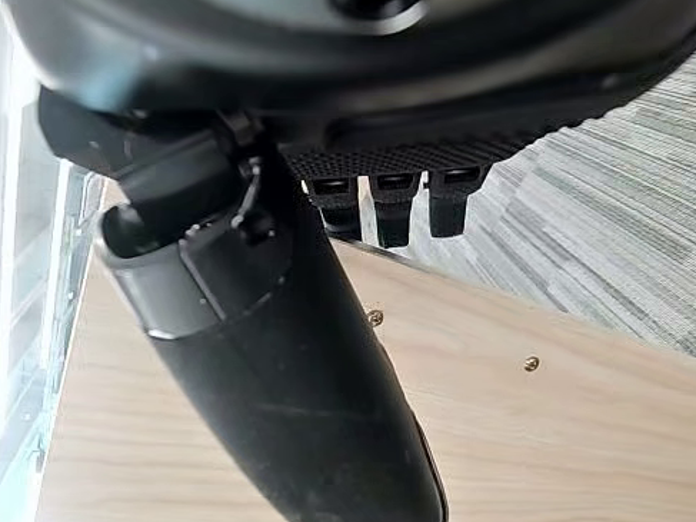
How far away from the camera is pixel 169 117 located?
56mm

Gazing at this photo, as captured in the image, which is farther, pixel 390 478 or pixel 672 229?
pixel 672 229

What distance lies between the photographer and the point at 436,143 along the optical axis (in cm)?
6.7

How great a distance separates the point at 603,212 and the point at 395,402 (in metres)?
0.982

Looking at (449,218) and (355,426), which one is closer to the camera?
(355,426)

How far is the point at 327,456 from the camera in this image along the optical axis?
6.4 centimetres

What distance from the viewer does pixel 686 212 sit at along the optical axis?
29.99 inches

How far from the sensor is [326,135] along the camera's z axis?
0.063 m

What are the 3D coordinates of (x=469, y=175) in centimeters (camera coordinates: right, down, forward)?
(3.1, -2.2, 11.2)

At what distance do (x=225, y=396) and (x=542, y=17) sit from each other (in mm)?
60

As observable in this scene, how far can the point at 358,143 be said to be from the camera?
0.066 m

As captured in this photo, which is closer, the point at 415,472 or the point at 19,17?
the point at 19,17

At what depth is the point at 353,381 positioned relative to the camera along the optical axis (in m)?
0.063

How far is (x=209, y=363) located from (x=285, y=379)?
0.42 inches

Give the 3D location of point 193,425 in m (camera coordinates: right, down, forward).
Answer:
(-0.052, 0.055, 0.138)

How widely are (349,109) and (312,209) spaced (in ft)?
0.048

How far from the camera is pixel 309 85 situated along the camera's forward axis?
0.170 ft
